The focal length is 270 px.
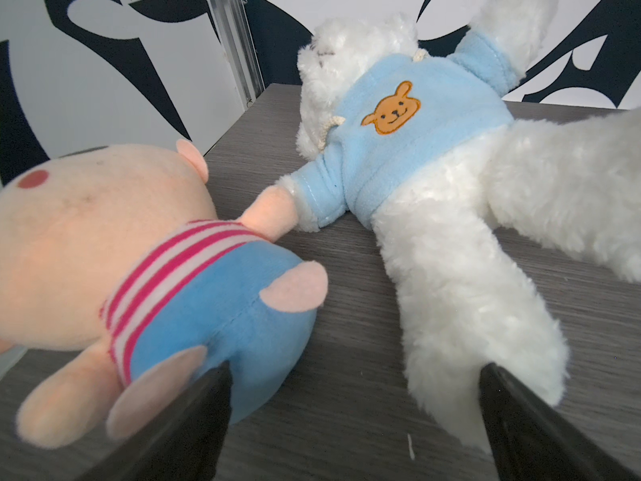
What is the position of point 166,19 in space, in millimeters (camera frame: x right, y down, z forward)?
(-173, -234, 318)

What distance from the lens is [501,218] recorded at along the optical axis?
139 mm

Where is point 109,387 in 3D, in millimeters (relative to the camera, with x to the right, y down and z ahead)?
(-80, 53, 115)

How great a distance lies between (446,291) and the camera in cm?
10.5

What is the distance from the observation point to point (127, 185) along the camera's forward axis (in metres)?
0.14

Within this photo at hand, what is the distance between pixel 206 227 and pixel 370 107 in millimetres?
134

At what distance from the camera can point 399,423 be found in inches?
5.45

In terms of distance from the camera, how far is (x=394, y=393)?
5.78 inches

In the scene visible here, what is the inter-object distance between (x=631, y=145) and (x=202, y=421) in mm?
173

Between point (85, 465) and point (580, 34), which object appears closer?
point (85, 465)

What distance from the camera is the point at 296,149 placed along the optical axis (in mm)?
300

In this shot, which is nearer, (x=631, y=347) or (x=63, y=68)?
(x=631, y=347)

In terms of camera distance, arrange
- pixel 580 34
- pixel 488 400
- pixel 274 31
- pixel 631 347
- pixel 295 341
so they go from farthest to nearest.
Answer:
pixel 274 31 → pixel 580 34 → pixel 631 347 → pixel 295 341 → pixel 488 400

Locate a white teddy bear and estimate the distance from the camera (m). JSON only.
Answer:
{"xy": [438, 174], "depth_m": 0.148}

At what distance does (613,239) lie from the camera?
0.302 ft

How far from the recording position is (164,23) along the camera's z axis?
0.32 metres

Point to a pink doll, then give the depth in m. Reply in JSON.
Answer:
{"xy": [104, 257], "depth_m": 0.125}

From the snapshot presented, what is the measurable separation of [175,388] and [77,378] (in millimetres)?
47
